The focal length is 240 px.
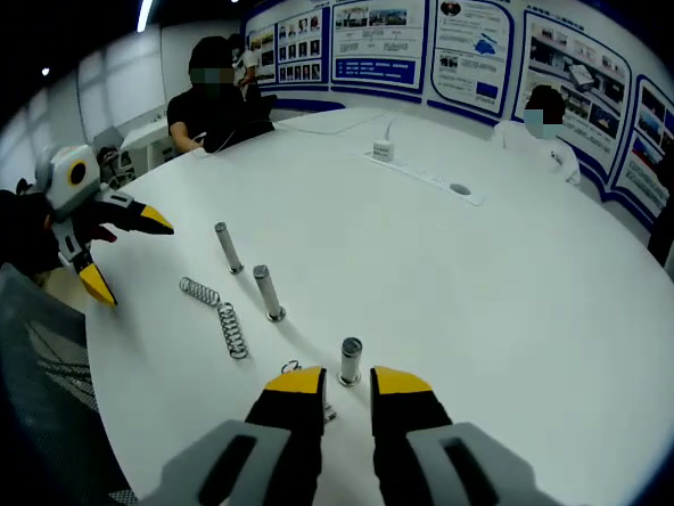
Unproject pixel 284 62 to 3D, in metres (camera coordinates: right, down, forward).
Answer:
(-0.813, -2.778, 2.625)

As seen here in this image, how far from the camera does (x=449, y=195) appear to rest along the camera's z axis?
1.178 feet

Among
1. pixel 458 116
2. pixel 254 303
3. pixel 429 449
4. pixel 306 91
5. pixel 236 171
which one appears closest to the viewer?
pixel 429 449

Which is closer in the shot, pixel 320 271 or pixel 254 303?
pixel 254 303

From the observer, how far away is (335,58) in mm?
2104

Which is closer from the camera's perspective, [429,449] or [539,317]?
[429,449]

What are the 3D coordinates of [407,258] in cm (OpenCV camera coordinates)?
(7.6, 0.6, 25.2)

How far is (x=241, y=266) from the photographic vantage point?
0.241m

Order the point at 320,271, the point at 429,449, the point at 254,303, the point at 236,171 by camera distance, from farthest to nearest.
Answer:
the point at 236,171
the point at 320,271
the point at 254,303
the point at 429,449

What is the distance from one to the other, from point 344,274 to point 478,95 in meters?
2.086

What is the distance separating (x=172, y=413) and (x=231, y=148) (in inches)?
24.03

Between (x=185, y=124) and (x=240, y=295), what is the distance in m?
0.868

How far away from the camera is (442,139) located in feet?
2.079

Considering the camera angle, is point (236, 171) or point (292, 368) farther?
point (236, 171)

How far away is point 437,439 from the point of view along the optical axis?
0.155ft

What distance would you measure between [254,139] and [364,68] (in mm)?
2180

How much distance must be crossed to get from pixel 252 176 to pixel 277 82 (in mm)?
3681

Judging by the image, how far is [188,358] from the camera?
163 mm

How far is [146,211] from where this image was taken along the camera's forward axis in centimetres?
20.6

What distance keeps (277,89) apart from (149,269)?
3.911 m

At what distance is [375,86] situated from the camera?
2.033 metres

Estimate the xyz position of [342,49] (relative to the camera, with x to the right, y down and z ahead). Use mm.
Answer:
(21, -2274, 1969)

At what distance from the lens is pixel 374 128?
2.197ft
